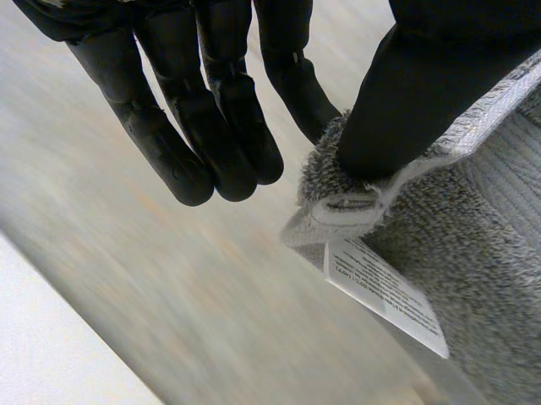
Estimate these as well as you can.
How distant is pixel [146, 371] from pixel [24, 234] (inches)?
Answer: 13.1 inches
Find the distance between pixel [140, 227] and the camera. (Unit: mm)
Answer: 601 millimeters
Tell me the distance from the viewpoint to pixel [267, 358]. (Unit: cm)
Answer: 59.2 centimeters
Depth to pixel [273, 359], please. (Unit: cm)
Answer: 59.2 centimeters
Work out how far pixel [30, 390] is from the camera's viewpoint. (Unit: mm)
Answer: 503 millimeters
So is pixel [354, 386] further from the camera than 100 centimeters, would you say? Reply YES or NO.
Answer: NO
